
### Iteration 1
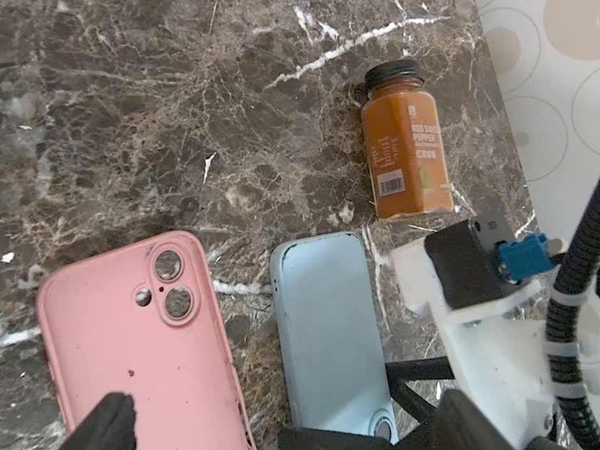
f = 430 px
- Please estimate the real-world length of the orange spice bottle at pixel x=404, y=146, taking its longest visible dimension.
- Approximately 10.4 cm.

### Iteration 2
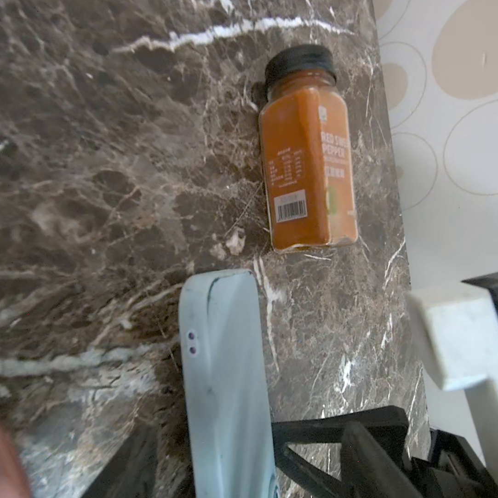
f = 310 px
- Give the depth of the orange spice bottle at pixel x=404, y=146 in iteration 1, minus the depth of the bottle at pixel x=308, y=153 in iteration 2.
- 12.7 cm.
